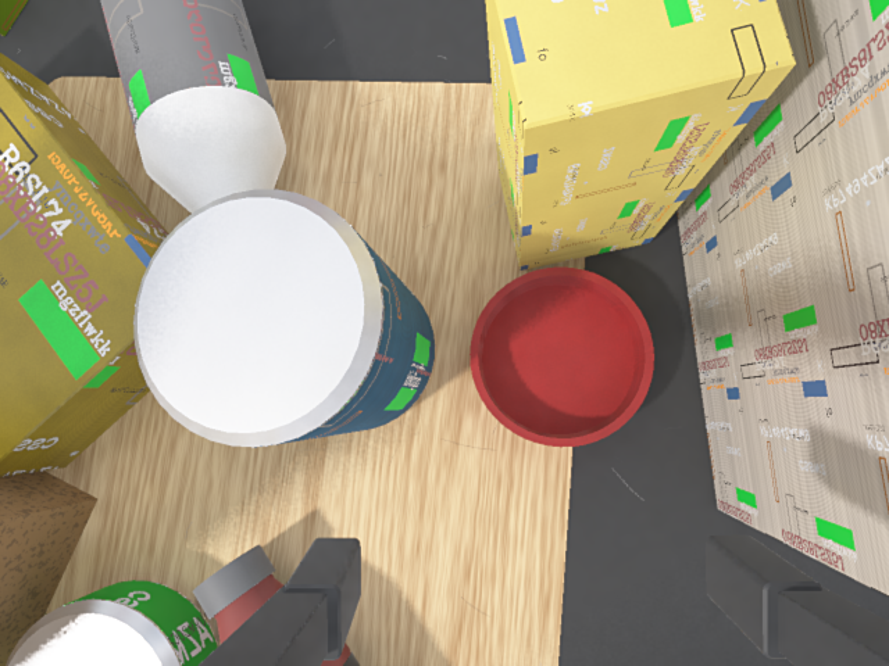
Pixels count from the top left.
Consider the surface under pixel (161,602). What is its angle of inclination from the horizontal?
90°.

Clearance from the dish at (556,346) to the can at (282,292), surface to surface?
0.017 metres.

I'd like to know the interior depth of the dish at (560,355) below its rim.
0.017 metres.

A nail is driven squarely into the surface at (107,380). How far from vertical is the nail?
90°.

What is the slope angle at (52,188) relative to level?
0°.

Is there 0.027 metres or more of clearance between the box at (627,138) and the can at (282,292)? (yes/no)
Yes.

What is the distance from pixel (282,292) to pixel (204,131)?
0.111 metres.

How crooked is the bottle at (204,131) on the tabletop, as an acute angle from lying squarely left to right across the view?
71°.

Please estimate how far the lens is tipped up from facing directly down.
10°.

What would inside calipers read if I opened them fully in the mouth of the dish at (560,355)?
0.068 metres.

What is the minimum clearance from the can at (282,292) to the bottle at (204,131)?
0.018 metres.

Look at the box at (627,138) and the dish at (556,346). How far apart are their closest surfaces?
0.006 metres.

